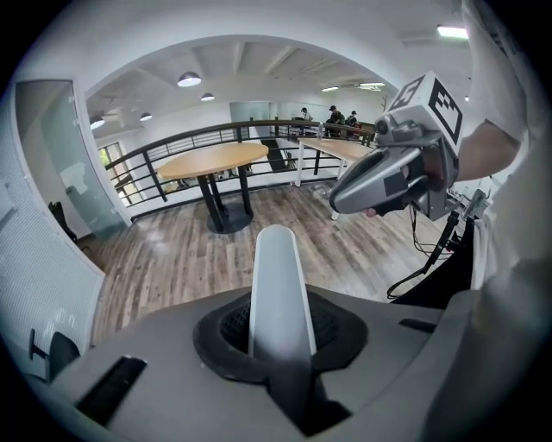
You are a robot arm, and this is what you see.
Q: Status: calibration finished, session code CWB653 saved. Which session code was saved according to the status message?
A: The saved session code is CWB653.
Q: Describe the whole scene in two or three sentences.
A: A wide-angle view shows a bright indoor space with a wood-look floor, white walls and a round wooden table beside a dark railing. A grey gripper device sits in the foreground, and on the right a hand holds a similar device with a black-and-white marker cube on it. A few people can be seen in the background beyond the railing.
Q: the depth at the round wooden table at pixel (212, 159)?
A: About 0.86 m.
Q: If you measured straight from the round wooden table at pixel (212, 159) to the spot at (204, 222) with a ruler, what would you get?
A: About 0.85 m.
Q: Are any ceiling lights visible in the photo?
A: Yes, several are visible.
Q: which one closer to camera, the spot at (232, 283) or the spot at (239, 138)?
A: The spot at (232, 283).
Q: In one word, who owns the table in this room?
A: Unknown
